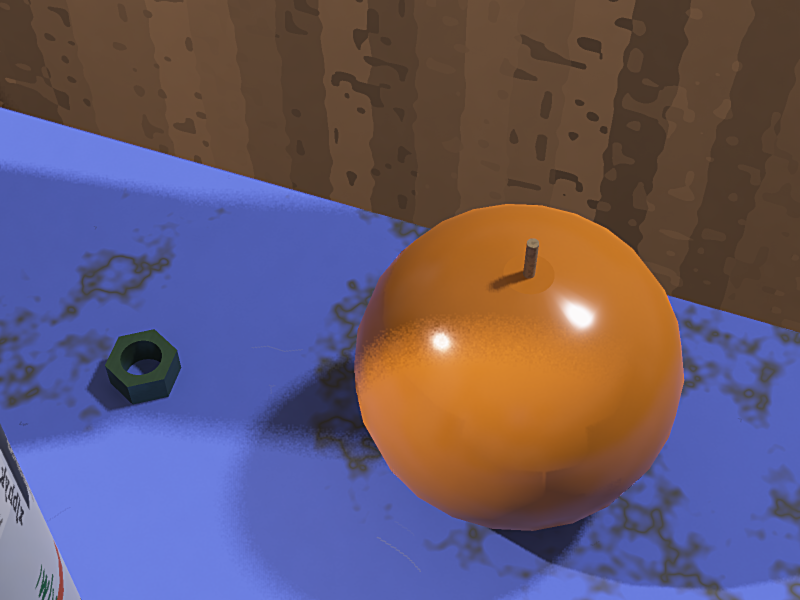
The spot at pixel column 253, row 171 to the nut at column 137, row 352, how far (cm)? around 57.8 centimetres
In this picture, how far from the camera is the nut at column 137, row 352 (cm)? around 34.3 centimetres
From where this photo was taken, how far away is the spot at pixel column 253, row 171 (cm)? around 91.1 centimetres
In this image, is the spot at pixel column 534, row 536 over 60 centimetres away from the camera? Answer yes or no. no
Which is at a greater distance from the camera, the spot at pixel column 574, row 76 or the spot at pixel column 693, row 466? the spot at pixel column 574, row 76
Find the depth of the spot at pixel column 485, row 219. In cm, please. around 29.1 centimetres
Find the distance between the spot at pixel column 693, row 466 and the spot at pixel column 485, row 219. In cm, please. around 8.8 centimetres
